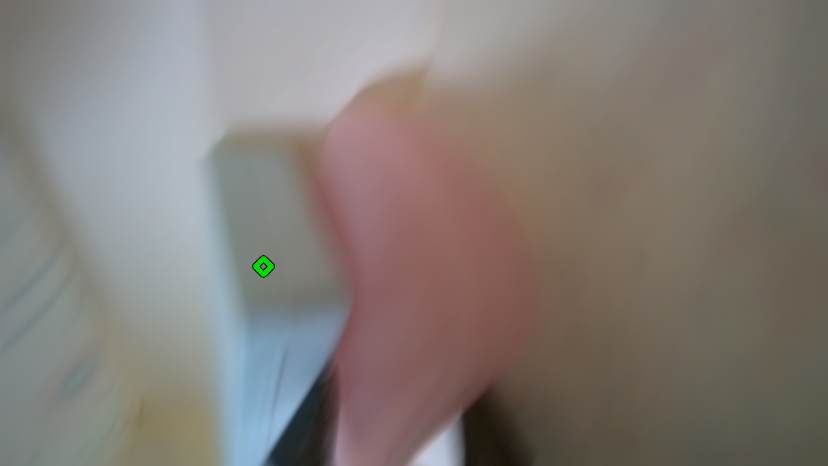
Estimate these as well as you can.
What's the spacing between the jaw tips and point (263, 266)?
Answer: 5.1 centimetres
